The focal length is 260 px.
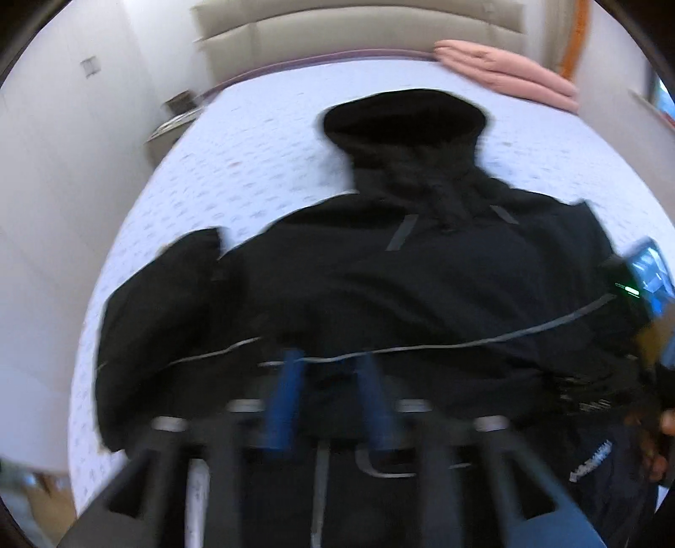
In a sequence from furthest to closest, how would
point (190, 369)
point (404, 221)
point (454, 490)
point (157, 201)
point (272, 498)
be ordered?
point (157, 201) > point (404, 221) > point (190, 369) > point (272, 498) > point (454, 490)

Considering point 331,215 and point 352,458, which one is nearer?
point 352,458

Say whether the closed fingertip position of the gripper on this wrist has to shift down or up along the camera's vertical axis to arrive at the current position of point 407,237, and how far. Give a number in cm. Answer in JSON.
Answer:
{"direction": "up", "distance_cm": 8.9}

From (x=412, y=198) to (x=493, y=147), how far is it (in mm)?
312

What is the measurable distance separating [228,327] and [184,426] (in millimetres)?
175

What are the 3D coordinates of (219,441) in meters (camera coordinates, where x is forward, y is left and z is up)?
(0.056, 0.030, -0.041)

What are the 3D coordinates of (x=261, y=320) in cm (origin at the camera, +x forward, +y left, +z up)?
(22.7, 6.4, -3.0)

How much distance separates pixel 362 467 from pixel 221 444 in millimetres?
154

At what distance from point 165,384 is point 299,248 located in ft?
0.65

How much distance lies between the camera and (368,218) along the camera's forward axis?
11.28 inches

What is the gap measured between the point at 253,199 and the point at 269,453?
362mm

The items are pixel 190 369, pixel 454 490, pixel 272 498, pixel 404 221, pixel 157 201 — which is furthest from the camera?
pixel 157 201

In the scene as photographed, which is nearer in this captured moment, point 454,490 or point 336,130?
point 454,490

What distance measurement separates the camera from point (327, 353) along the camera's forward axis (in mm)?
205

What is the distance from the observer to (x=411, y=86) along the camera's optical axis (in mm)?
633

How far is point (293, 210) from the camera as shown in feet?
1.09

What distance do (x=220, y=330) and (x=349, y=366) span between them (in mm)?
124

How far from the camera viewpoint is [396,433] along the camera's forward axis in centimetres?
6.5

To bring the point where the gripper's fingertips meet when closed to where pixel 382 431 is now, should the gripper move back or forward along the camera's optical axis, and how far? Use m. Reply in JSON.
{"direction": "back", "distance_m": 0.065}

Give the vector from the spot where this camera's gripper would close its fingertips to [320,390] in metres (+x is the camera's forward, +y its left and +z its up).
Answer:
(0.064, 0.009, -0.047)

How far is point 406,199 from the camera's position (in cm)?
28.7

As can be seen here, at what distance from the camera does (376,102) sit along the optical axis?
31.5 centimetres

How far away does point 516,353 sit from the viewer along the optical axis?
0.18 metres

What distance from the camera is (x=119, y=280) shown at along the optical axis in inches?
12.37

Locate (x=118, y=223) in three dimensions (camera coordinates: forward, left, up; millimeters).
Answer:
(1041, 1171, 350)

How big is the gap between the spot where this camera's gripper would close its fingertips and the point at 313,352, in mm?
79

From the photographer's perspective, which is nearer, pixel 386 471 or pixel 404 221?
pixel 386 471
